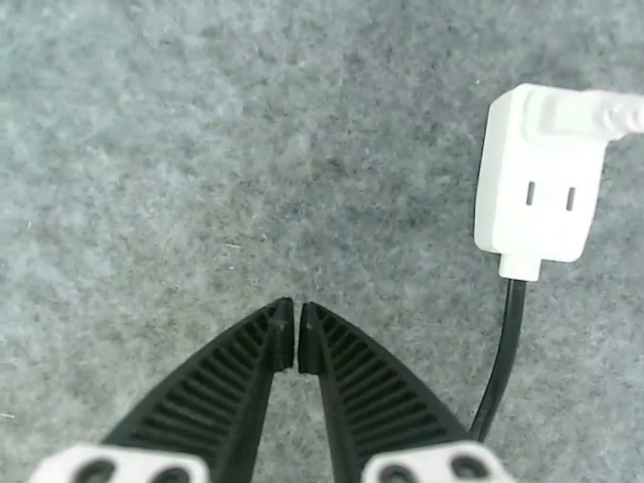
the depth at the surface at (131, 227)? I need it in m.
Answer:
roughly 0.146 metres
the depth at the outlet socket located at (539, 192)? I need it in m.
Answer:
roughly 0.132 metres
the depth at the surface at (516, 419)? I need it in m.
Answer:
roughly 0.155 metres
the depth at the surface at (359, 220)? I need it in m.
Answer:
roughly 0.149 metres
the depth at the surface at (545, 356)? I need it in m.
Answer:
roughly 0.154 metres
